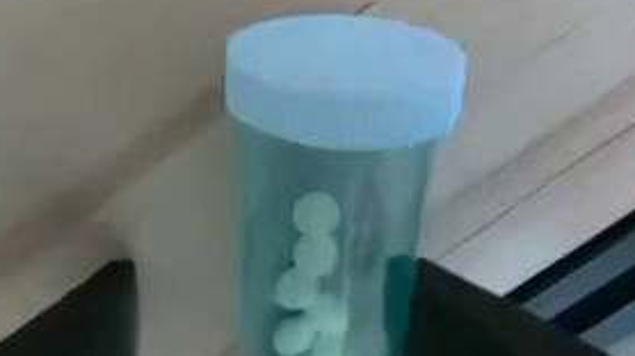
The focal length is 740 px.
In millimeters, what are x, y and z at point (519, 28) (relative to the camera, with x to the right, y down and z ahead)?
(26, -20, 104)

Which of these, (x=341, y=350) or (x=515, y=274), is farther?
(x=515, y=274)

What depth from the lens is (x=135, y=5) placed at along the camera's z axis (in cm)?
9.0

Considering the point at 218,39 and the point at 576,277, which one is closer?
the point at 218,39

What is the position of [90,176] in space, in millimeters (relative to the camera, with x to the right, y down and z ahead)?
(-32, 0, 100)

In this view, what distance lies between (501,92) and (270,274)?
4.1cm

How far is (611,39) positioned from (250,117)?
0.174ft

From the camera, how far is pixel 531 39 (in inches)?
4.14

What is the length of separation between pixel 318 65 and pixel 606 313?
7.2cm

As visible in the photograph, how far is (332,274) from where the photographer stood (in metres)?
0.096

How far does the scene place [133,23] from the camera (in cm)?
9.2

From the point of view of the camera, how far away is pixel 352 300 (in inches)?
3.87

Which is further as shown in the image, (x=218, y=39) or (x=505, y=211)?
(x=505, y=211)

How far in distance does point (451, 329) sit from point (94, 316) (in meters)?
0.041

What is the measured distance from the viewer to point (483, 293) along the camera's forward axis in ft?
0.318

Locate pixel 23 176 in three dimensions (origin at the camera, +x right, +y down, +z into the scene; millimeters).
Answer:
(-41, 0, 98)

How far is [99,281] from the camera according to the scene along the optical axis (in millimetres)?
93

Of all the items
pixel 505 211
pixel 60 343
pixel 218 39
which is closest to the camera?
pixel 60 343

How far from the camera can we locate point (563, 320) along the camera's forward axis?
0.421ft

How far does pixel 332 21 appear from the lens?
0.095 metres

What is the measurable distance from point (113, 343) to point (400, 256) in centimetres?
3.9

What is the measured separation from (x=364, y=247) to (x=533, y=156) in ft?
0.111

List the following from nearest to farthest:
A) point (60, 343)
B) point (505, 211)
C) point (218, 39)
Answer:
point (60, 343)
point (218, 39)
point (505, 211)
